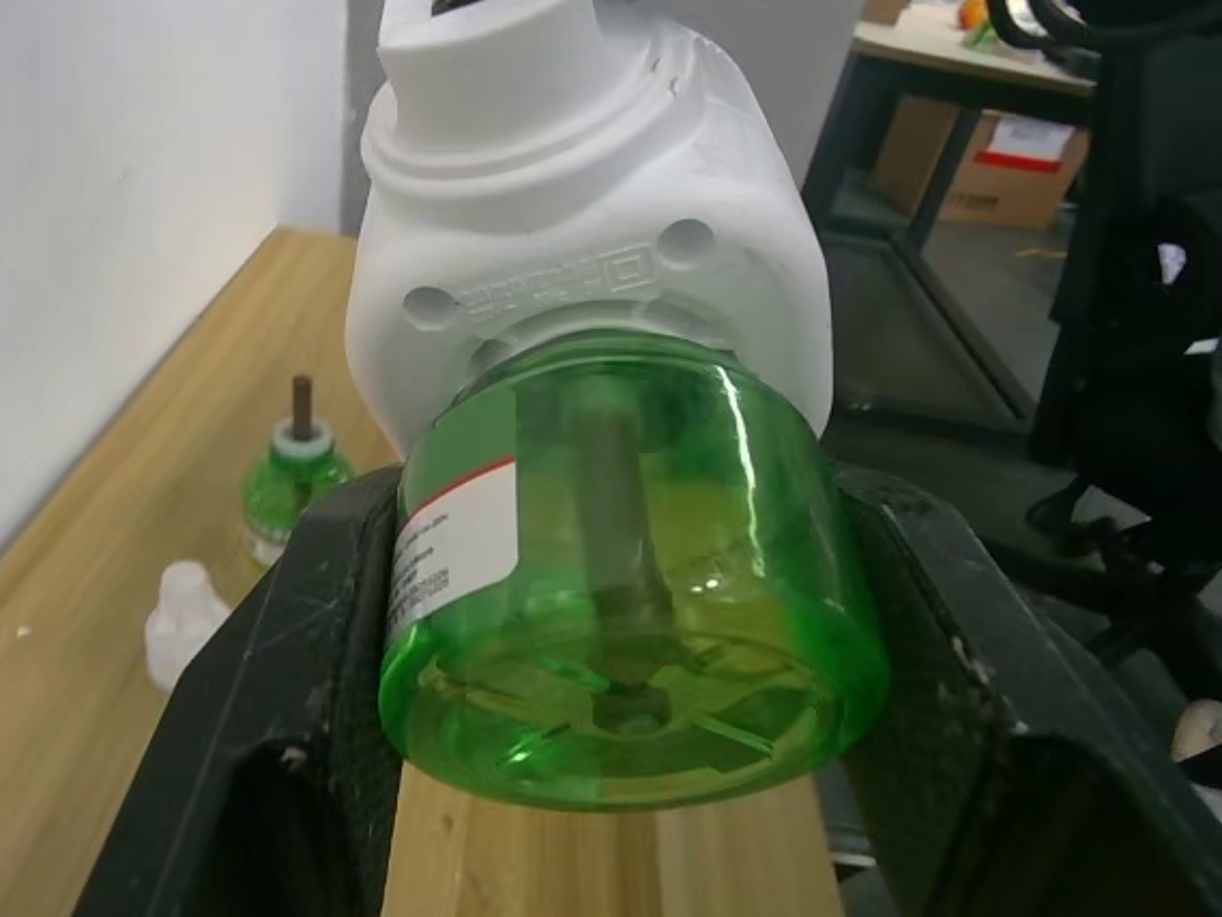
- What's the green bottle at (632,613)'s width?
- Roughly 39 millimetres.
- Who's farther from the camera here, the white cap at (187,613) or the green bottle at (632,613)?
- The white cap.
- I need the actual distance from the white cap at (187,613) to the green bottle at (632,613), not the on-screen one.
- Roughly 251 millimetres.
